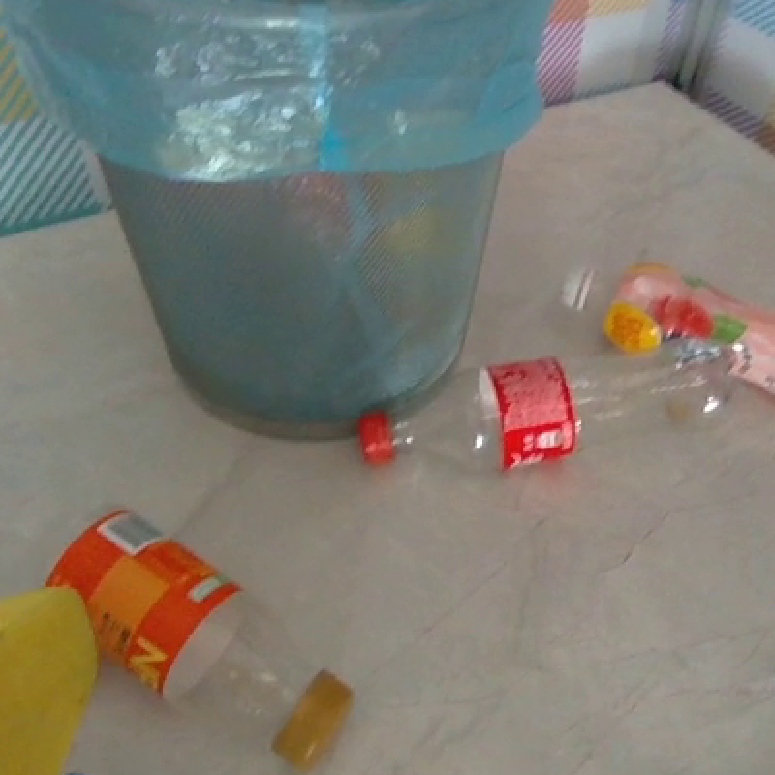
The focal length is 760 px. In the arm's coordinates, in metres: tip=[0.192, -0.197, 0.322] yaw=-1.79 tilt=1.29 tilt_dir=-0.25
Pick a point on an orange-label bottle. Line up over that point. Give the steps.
Orange-label bottle: pixel (142, 595)
Spot straight below the gripper: below the picture
Error right in the picture: about -0.123 m
Error up in the picture: about 0.132 m
Picture right, in the arm's axes = (cos(yaw), sin(yaw)) = (cos(-1.79), sin(-1.79)) = (-0.217, -0.976)
Picture up, in the arm's axes = (-sin(yaw), cos(yaw)) = (0.976, -0.217)
Move = error right * picture right + error up * picture up = -0.123 * (-0.217, -0.976) + 0.132 * (0.976, -0.217) = (0.156, 0.091) m
Goal = tip + move = (0.192, -0.197) + (0.156, 0.091) = (0.348, -0.106) m
Distance to move = sqrt(0.156^2 + 0.091^2) = 0.181 m
Already lined up (within 0.02 m)? 0.181 >= 0.02, so no
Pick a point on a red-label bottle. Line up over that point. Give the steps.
Red-label bottle: pixel (531, 413)
Spot straight below the gripper: below the picture
Error right in the picture: about 0.067 m
Error up in the picture: about 0.262 m
Picture right, in the arm's axes = (cos(yaw), sin(yaw)) = (cos(-1.79), sin(-1.79)) = (-0.217, -0.976)
Picture up, in the arm's axes = (-sin(yaw), cos(yaw)) = (0.976, -0.217)
Move = error right * picture right + error up * picture up = 0.067 * (-0.217, -0.976) + 0.262 * (0.976, -0.217) = (0.241, -0.122) m
Goal = tip + move = (0.192, -0.197) + (0.241, -0.122) = (0.433, -0.319) m
Distance to move = sqrt(0.241^2 + (-0.122)^2) = 0.270 m
Already lined up (within 0.02 m)? 0.270 >= 0.02, so no
